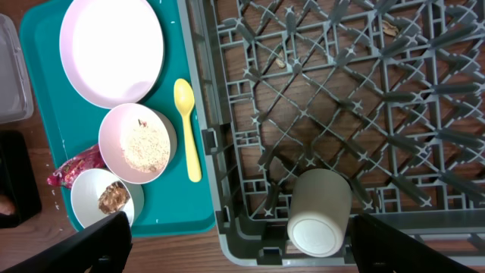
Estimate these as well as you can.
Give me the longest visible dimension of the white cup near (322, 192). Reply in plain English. Somewhere around 10.3 centimetres.
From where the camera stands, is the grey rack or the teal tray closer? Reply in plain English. The grey rack, by the look of it.
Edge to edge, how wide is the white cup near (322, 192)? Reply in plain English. Looks like 6.2 centimetres.
